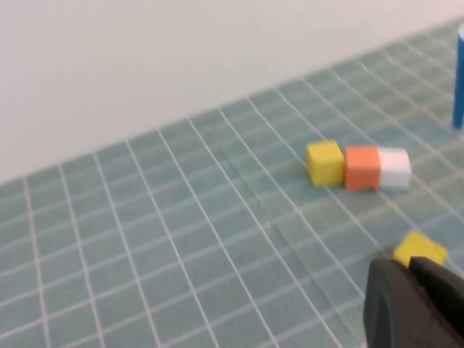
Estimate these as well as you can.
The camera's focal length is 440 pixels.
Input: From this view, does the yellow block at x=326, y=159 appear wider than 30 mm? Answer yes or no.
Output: yes
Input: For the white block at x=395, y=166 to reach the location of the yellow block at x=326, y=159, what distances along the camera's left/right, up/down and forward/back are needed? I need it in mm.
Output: 77 left, 8 up, 9 forward
